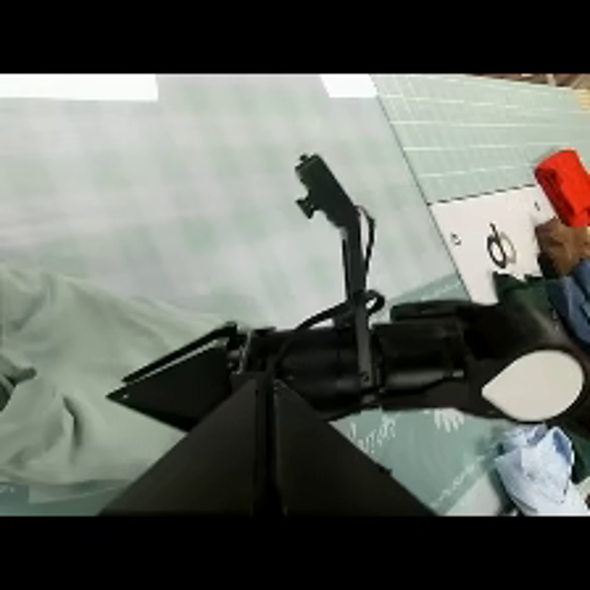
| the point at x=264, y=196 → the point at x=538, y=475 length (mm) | 536 |
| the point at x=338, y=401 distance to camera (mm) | 387 |
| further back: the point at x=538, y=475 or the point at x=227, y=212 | point at x=538, y=475 |
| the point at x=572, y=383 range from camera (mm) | 403 |
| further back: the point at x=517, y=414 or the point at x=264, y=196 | point at x=264, y=196 |
